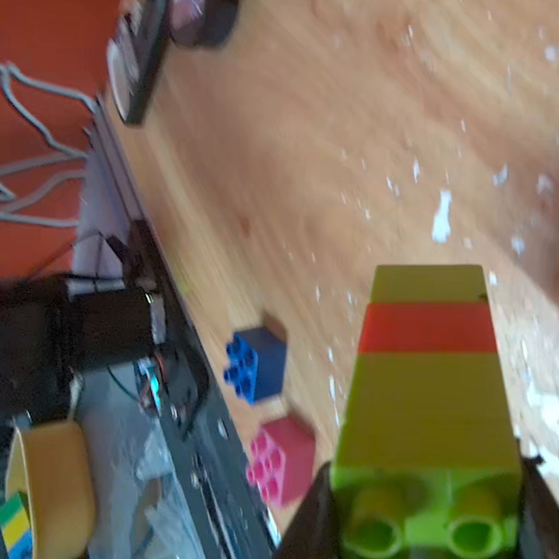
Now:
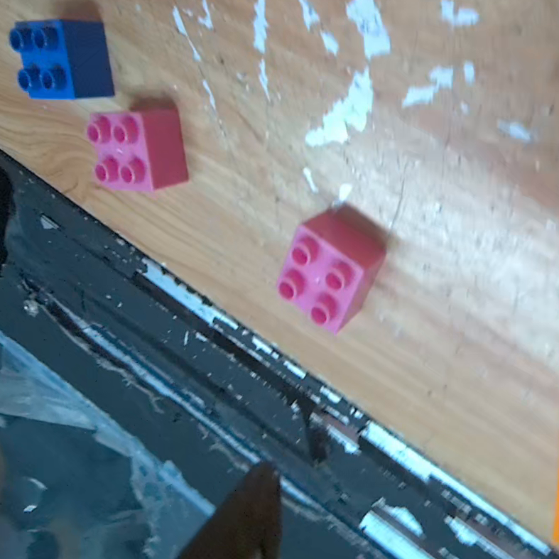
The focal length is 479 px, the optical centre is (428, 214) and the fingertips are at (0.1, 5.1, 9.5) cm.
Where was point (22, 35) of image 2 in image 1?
[234, 345]
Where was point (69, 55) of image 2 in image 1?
[257, 373]
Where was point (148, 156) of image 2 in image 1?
[282, 483]
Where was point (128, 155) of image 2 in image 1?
[269, 476]
